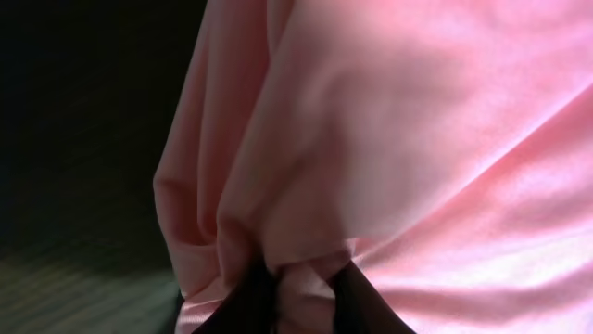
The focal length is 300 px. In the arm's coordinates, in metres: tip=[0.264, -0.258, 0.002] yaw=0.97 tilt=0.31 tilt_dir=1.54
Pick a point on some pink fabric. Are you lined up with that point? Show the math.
Pink fabric: pixel (382, 134)
Where the gripper would land: (295, 274)
Error right in the image: about 0.024 m
Error up in the image: about 0.045 m
Image right, in the arm's axes = (cos(yaw), sin(yaw)) = (cos(0.97), sin(0.97)) = (0.565, 0.825)
Image up, in the arm's axes = (-sin(yaw), cos(yaw)) = (-0.825, 0.565)
Move = error right * image right + error up * image up = 0.024 * (0.565, 0.825) + 0.045 * (-0.825, 0.565) = (-0.024, 0.045) m
Target = tip + move = (0.264, -0.258) + (-0.024, 0.045) = (0.240, -0.213) m
Length of the move = sqrt((-0.024)^2 + 0.045^2) = 0.051 m
Lined up (within 0.02 m)? 0.051 >= 0.02, so no
